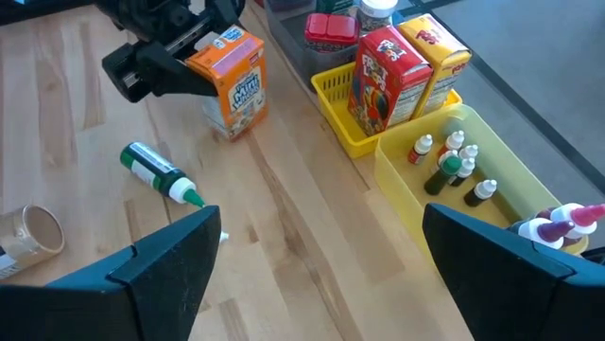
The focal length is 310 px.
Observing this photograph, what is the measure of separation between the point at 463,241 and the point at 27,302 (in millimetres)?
94

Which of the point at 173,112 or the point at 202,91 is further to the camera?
the point at 173,112

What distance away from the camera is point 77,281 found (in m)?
0.057

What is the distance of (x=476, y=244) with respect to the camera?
0.082 m

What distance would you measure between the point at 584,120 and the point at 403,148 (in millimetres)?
1677

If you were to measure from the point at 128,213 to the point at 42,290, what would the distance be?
359 mm

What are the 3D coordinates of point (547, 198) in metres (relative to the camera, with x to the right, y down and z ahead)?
(0.241, 0.029, 0.296)

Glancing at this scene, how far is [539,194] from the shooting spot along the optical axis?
0.303 meters

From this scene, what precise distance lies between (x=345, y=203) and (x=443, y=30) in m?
0.213

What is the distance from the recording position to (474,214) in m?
0.355

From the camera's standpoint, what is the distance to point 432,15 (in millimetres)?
1854

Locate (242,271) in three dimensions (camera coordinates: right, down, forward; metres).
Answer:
(-0.061, 0.109, 0.326)

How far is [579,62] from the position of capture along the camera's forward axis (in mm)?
1658

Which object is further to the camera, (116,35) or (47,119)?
(116,35)

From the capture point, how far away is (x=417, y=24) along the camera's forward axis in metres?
0.323

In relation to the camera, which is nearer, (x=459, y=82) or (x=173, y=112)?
(x=173, y=112)

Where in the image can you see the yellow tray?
(342, 120)

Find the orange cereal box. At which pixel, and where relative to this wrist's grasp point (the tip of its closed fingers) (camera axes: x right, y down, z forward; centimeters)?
(234,78), offset (-7.7, -11.0, 20.1)

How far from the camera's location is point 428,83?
324 millimetres
